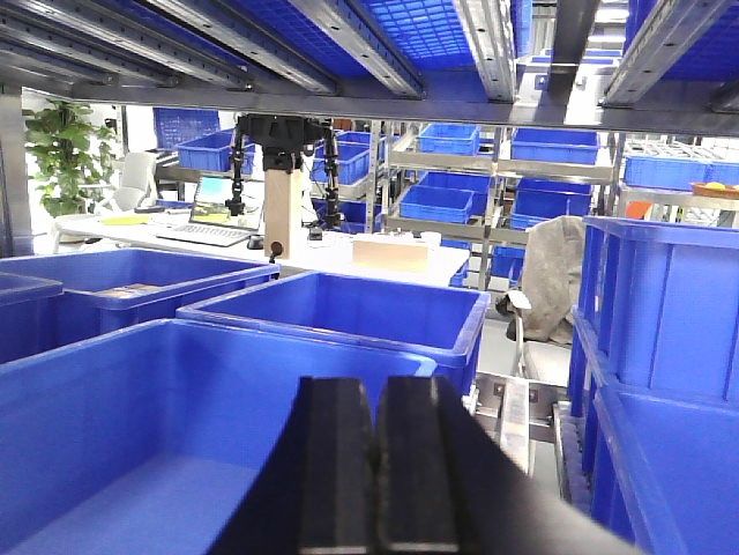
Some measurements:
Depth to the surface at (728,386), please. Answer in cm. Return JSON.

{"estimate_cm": 55.5}

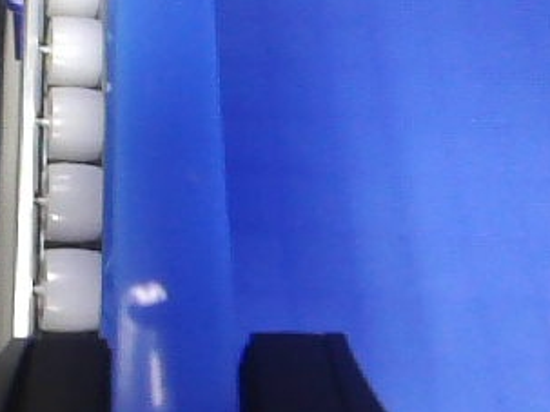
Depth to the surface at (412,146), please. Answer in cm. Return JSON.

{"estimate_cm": 32.5}

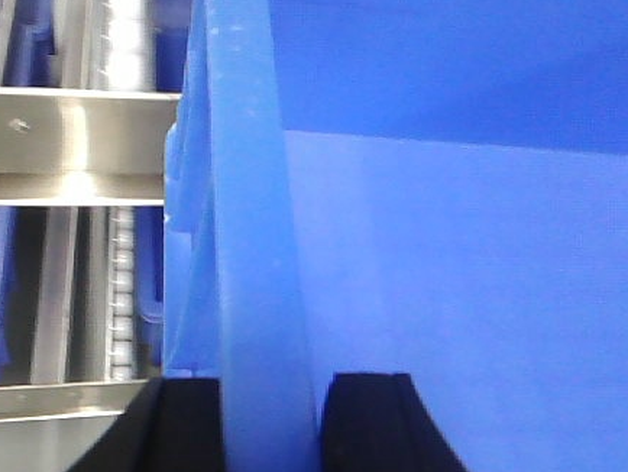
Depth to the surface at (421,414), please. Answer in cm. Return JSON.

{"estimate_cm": 9.8}

